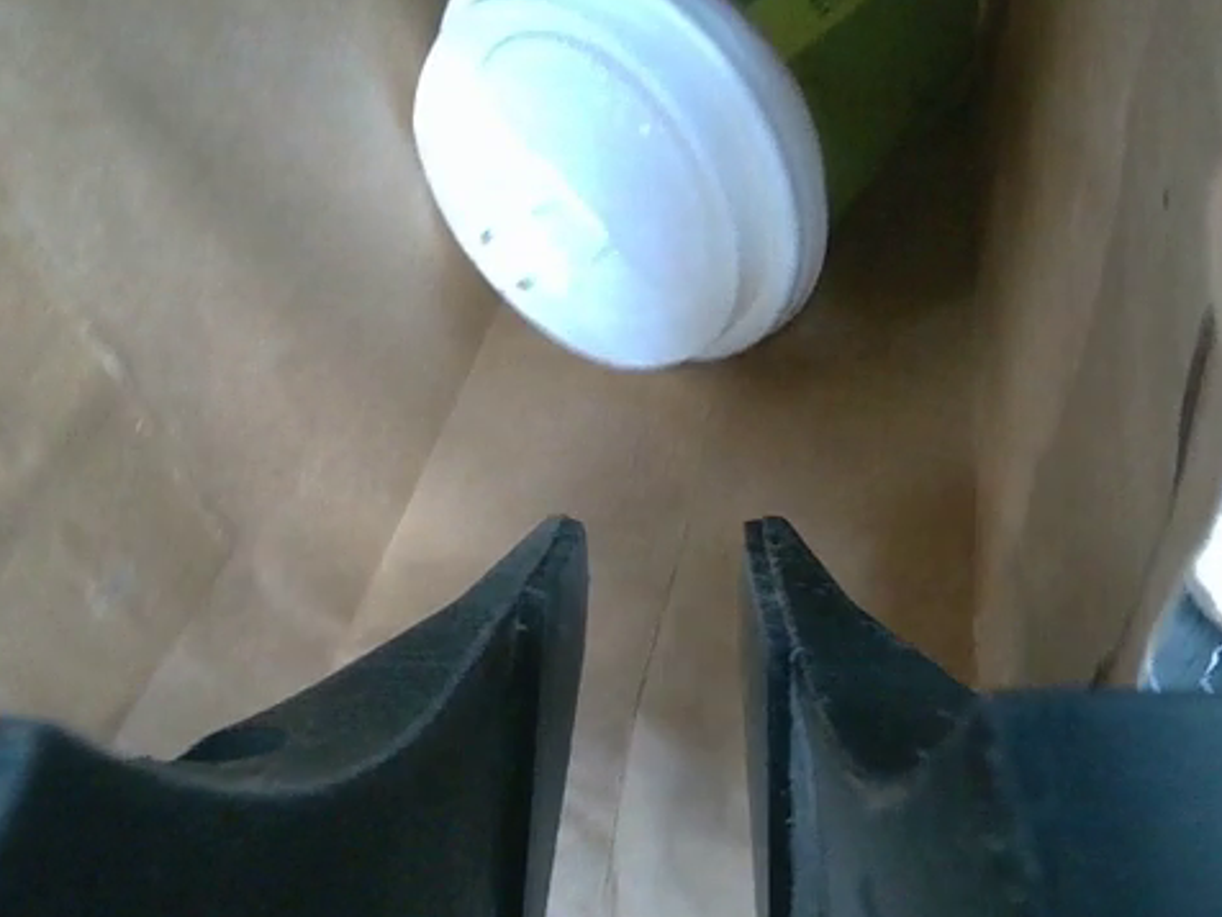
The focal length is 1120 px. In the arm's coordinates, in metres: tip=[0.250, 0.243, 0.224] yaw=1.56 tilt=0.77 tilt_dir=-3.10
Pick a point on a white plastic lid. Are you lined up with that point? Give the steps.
White plastic lid: pixel (617, 137)
Going straight down, the gripper lands at: (687, 451)
Error right in the picture ≈ -0.010 m
Error up in the picture ≈ 0.059 m
Picture right, in the arm's axes = (cos(yaw), sin(yaw)) = (cos(1.56), sin(1.56)) = (0.011, 1.000)
Picture up, in the arm's axes = (-sin(yaw), cos(yaw)) = (-1.000, 0.011)
Move = error right × picture right + error up × picture up = -0.010 × (0.011, 1.000) + 0.059 × (-1.000, 0.011) = (-0.059, -0.009) m
New position = tip + move = (0.250, 0.243) + (-0.059, -0.009) = (0.191, 0.234) m
Distance to move = √((-0.059)² + (-0.009)²) = 0.060 m
Lined up (within 0.02 m)? 0.060 ≥ 0.02, so no
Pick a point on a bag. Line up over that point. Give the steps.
Bag: pixel (80, 363)
Going straight down, the gripper lands at: (687, 451)
Error right in the picture ≈ -0.084 m
Error up in the picture ≈ 0.023 m
Picture right, in the arm's axes = (cos(yaw), sin(yaw)) = (cos(1.56), sin(1.56)) = (0.011, 1.000)
Picture up, in the arm's axes = (-sin(yaw), cos(yaw)) = (-1.000, 0.011)
Move = error right × picture right + error up × picture up = -0.084 × (0.011, 1.000) + 0.023 × (-1.000, 0.011) = (-0.024, -0.084) m
New position = tip + move = (0.250, 0.243) + (-0.024, -0.084) = (0.226, 0.159) m
Distance to move = √((-0.024)² + (-0.084)²) = 0.087 m
Lined up before the move (within 0.02 m)? 0.087 ≥ 0.02, so no
